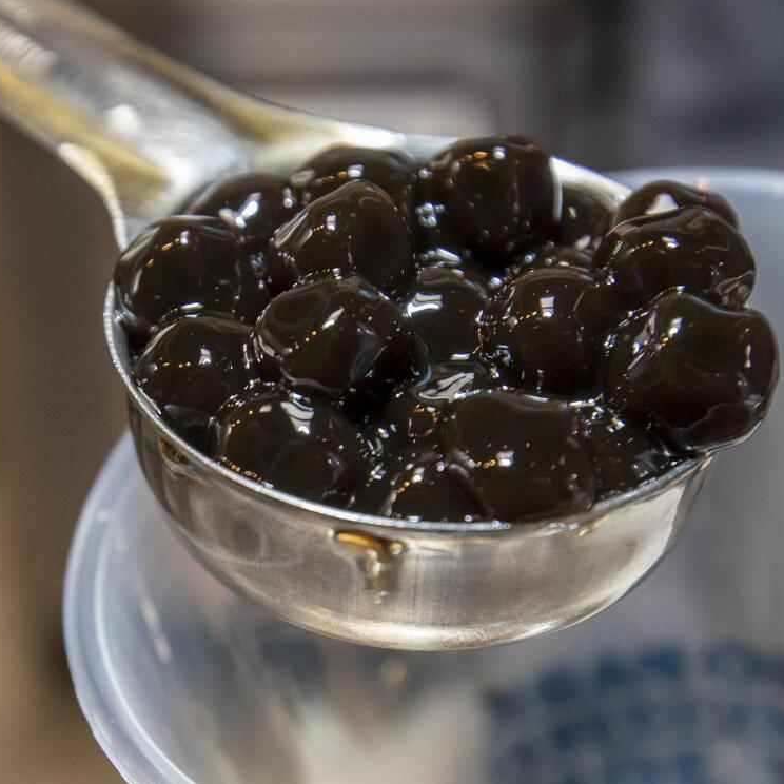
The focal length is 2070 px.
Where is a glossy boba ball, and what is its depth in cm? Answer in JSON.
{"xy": [693, 370], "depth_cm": 15.1}
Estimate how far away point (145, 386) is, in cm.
15.8
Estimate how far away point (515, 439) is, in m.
0.147
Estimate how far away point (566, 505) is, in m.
0.147
